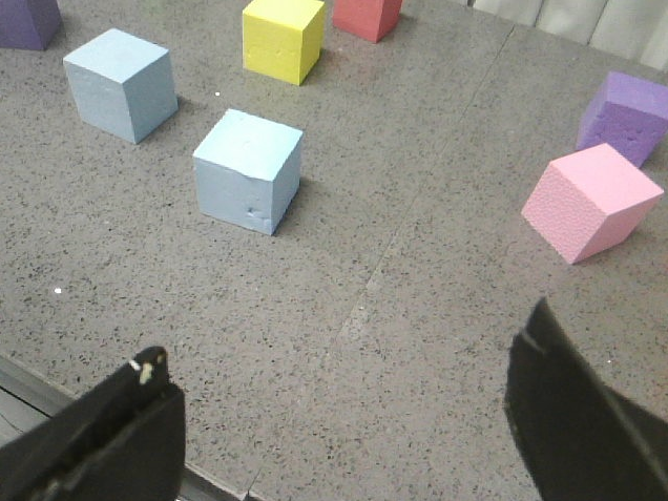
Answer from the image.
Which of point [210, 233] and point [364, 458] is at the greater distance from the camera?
It's point [210, 233].
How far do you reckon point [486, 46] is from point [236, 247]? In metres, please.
0.417 m or so.
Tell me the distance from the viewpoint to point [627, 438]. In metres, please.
0.075 m or so.
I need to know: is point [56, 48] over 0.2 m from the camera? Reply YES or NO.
YES
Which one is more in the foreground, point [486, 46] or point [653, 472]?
I'd say point [653, 472].
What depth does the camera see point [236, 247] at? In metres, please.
It's 0.386 m away.
